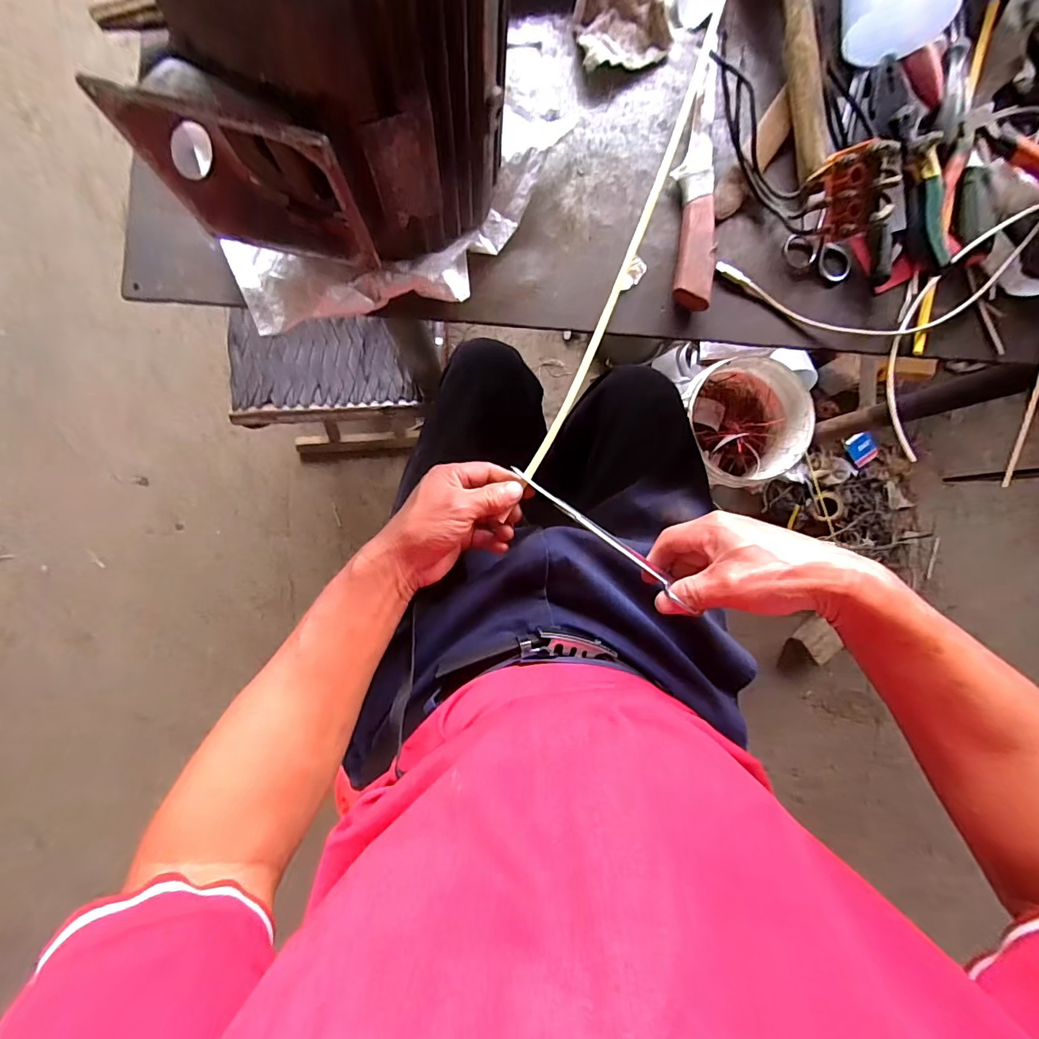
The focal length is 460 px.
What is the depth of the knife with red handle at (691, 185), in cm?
39.2
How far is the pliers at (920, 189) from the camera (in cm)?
39.6
